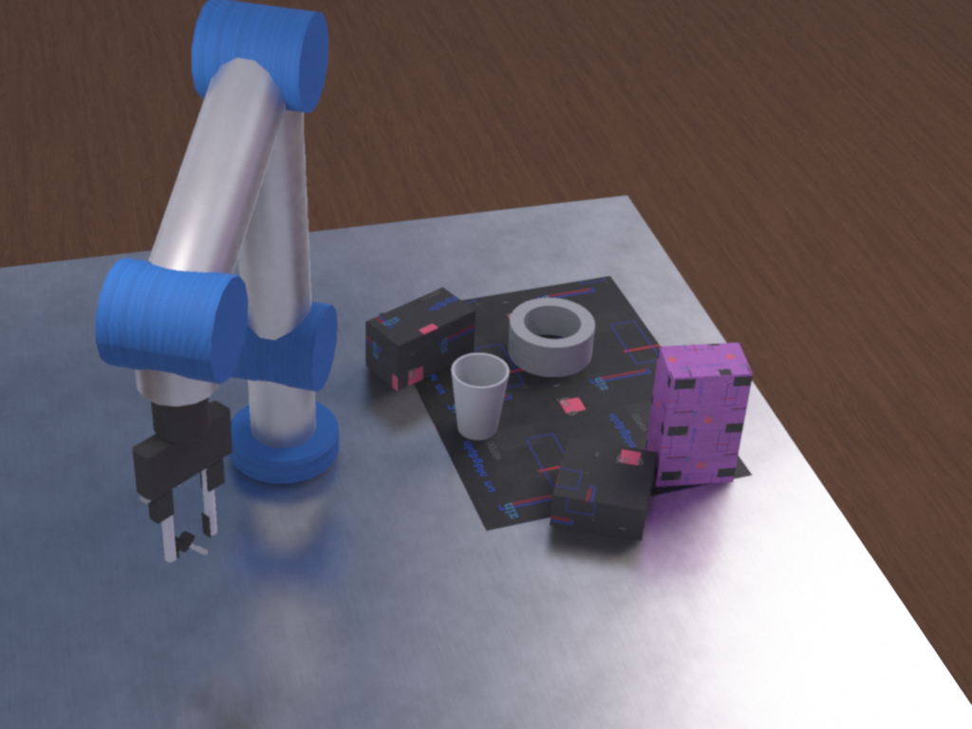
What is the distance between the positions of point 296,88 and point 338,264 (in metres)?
0.71

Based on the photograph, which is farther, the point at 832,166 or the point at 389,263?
the point at 832,166

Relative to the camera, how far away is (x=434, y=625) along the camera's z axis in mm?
1677

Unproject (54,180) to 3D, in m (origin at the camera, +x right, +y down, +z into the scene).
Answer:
(-1.030, -0.439, 3.723)

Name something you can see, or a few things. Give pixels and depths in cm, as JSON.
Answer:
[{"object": "cup", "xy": [478, 393], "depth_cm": 186.8}]

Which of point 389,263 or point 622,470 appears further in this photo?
point 389,263

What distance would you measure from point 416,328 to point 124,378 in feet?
1.24

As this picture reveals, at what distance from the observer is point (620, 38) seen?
447.1cm

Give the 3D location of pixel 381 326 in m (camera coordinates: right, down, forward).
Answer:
(-0.133, -0.049, 1.982)

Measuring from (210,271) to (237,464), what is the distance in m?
0.47

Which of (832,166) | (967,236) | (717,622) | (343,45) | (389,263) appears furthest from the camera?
(343,45)

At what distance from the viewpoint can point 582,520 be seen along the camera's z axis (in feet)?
5.88

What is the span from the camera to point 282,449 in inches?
72.56

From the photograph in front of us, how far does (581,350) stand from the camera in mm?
2024

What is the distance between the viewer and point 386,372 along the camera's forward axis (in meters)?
2.00

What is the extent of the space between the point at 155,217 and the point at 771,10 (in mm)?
2062

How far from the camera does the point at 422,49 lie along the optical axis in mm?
4361

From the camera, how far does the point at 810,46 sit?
448.3 centimetres
